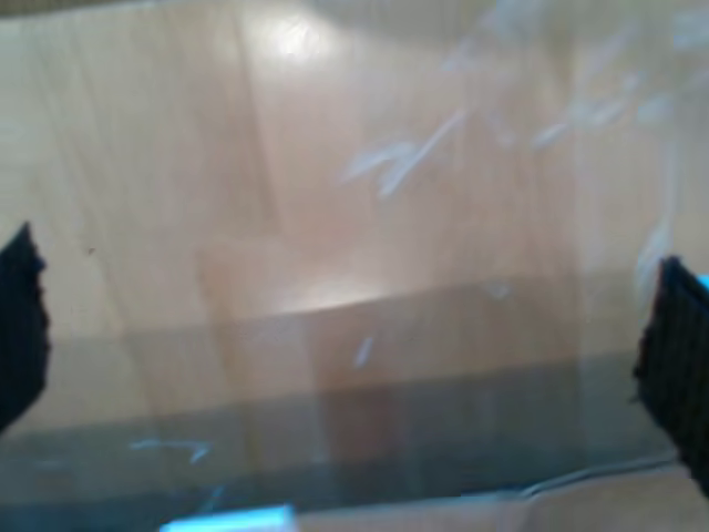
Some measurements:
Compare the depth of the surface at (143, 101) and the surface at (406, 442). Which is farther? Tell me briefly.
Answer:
The surface at (406, 442) is further.
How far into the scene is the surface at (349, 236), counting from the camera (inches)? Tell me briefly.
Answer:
It's about 12.1 inches away.
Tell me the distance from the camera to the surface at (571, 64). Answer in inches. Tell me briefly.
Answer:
It's roughly 10.8 inches from the lens.
